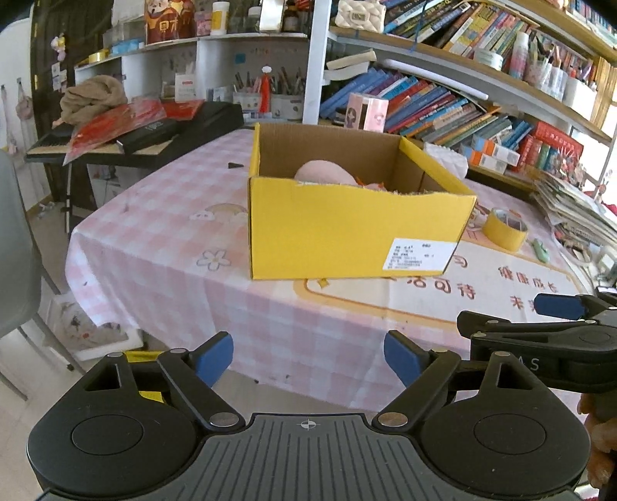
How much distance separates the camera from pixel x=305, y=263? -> 11.7 inches.
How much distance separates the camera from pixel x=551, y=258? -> 16.9 inches.
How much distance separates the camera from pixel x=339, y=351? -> 11.8 inches.
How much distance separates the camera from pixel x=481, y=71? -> 21.5 inches.
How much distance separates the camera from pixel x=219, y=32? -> 25.4 inches.
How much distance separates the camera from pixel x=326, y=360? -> 12.4 inches.
